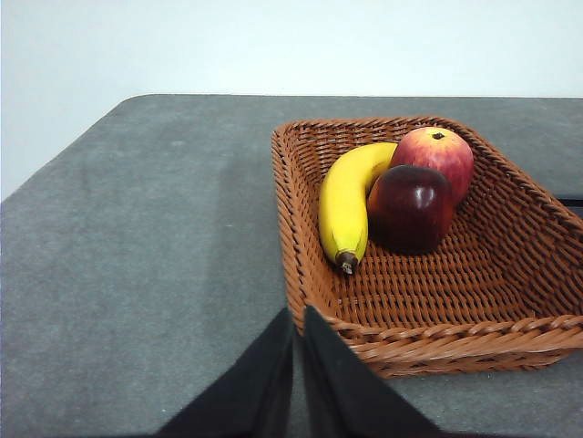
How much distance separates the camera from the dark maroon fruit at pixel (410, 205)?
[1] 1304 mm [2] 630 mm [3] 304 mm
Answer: 3
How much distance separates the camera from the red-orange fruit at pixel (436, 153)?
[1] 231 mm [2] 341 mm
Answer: 2
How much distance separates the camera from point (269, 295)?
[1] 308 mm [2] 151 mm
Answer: 1
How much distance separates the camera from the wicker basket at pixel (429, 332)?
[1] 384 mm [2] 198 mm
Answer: 2
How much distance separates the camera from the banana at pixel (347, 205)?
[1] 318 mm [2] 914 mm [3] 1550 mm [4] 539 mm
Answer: 1
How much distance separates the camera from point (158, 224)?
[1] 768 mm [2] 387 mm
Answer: 2
